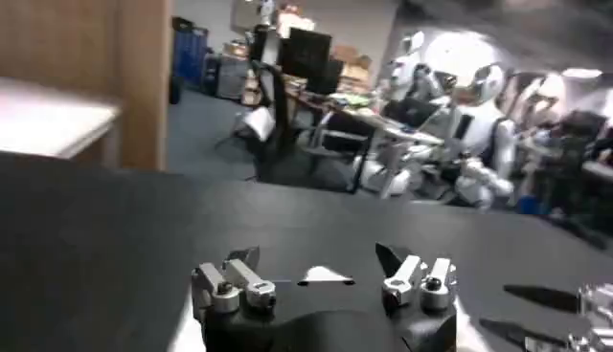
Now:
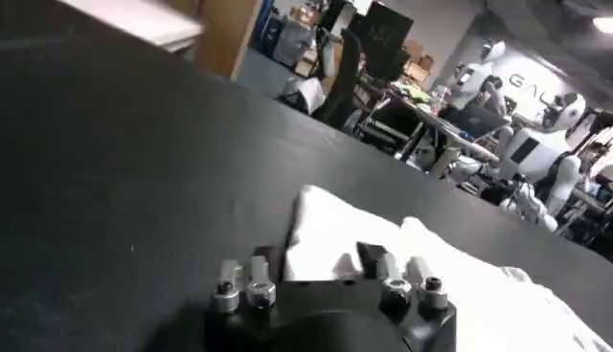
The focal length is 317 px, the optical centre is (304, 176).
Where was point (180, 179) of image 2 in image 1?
[64, 316]
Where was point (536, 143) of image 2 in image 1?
[471, 118]
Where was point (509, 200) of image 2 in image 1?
[462, 177]
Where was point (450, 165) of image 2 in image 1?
[403, 157]
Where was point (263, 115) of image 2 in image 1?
[172, 197]
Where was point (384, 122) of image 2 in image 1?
[337, 129]
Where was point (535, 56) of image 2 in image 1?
[461, 30]
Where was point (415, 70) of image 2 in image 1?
[356, 72]
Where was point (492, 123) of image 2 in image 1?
[428, 110]
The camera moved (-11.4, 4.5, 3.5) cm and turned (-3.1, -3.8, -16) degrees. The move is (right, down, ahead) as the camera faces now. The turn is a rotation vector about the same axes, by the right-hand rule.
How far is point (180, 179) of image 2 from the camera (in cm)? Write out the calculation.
Match in image 1: (64, 316)
Lens distortion: small
Without the rotation = (64, 316) rotated by (3.1, 3.8, 16) degrees = (74, 226)
Disparity in x = 74 − 180 = -106 px
Pixels from centre = 74 − 304 = -230 px
Depth = (focal length × move right − pixels from centre × move ahead) ÷ disparity = (317 × (-11.4) − (-230) × 3.5) ÷ (-106) = (-3613.8 − (-805)) ÷ (-106) = -2808.8 ÷ (-106) = 26.5 cm
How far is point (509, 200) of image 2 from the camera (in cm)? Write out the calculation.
Match in image 1: (462, 177)
Lens distortion: small
Without the rotation = (462, 177) rotated by (3.1, 3.8, 16) degrees = (484, 208)
Disparity in x = 484 − 509 = -25 px
Pixels from centre = 484 − 304 = 180 px
Depth = (focal length × move right − pixels from centre × move ahead) ÷ disparity = (317 × (-11.4) − 180 × 3.5) ÷ (-25) = (-3613.8 − 630) ÷ (-25) = -4243.8 ÷ (-25) = 169.8 cm
